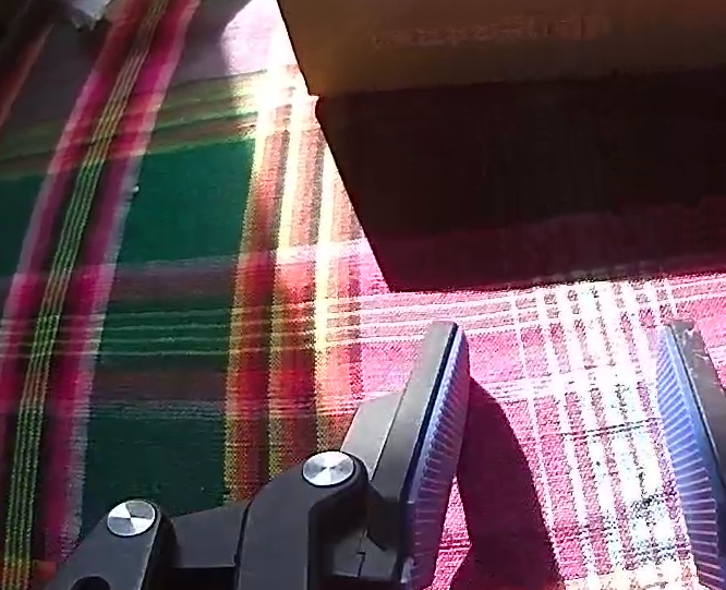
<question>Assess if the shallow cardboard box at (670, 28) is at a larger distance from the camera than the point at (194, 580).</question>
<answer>Yes</answer>
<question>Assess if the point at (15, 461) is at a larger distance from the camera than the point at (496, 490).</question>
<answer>Yes</answer>
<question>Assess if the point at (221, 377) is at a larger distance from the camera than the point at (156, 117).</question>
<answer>No</answer>
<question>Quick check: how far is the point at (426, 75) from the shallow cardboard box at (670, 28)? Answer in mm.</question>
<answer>64 mm</answer>
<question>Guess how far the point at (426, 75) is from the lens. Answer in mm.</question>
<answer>168 mm</answer>
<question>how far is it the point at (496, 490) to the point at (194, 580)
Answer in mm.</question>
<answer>60 mm</answer>
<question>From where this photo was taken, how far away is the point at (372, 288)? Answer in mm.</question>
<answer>146 mm</answer>
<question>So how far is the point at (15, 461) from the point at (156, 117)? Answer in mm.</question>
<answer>107 mm</answer>
